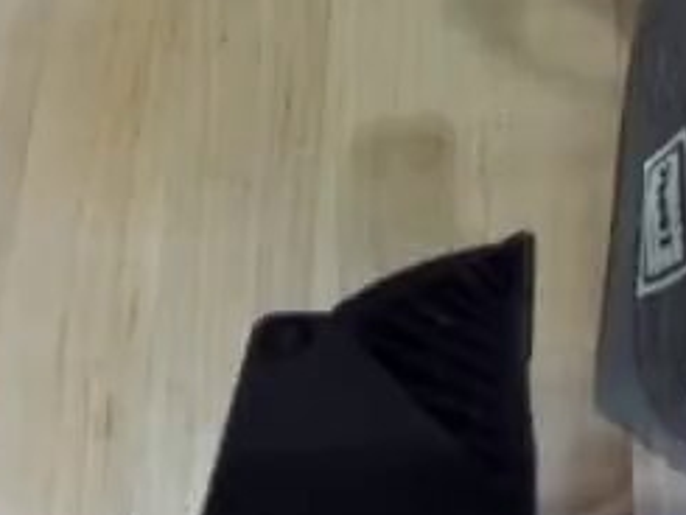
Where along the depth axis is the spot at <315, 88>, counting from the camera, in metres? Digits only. 0.329
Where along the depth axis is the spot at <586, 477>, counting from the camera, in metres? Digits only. 0.274
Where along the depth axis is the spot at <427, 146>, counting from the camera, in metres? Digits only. 0.314
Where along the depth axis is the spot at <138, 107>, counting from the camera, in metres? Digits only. 0.338
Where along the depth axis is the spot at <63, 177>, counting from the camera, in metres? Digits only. 0.336
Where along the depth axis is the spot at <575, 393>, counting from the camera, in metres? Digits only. 0.281
